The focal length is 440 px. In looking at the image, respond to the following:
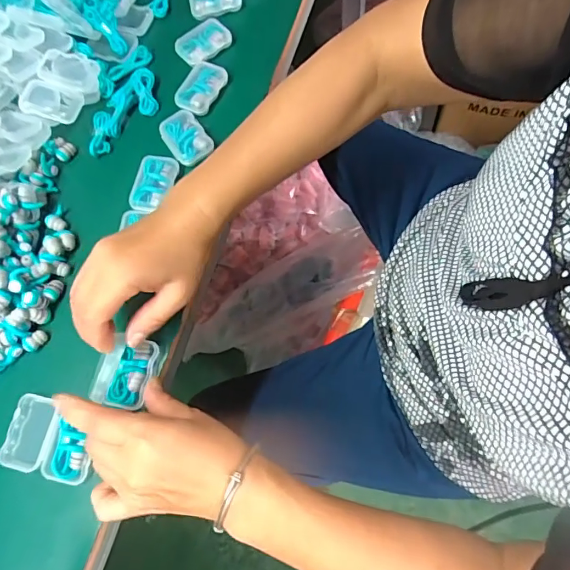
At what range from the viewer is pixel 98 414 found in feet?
0.971

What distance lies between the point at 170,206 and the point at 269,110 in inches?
4.12

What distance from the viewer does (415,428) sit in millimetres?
420

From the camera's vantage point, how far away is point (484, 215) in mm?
321

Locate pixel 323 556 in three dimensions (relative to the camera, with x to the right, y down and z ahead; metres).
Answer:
(0.025, 0.173, 0.280)

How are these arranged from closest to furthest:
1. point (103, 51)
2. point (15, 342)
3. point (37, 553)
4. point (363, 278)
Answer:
point (37, 553) → point (15, 342) → point (103, 51) → point (363, 278)

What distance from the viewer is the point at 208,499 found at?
292mm

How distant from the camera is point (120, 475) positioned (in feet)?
0.947

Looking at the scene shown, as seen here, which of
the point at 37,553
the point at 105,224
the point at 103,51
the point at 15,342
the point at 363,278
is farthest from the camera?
the point at 363,278

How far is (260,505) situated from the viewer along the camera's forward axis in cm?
29.1

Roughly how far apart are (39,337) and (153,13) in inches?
14.98

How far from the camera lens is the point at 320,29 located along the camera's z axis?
1.431 meters

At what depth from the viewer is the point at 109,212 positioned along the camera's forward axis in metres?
0.428

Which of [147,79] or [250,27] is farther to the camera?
[250,27]

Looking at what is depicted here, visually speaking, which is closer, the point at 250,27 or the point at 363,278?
the point at 250,27

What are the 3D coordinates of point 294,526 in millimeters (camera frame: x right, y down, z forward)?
(6, 157, 286)

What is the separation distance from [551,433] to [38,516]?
0.365m

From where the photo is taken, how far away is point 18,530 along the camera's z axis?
343 millimetres

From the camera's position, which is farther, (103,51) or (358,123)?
(103,51)

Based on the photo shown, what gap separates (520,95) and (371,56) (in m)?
0.108

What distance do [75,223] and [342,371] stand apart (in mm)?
334

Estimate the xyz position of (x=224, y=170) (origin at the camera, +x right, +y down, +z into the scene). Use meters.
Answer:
(-0.046, -0.087, 0.335)

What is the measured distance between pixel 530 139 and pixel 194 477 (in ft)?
0.997
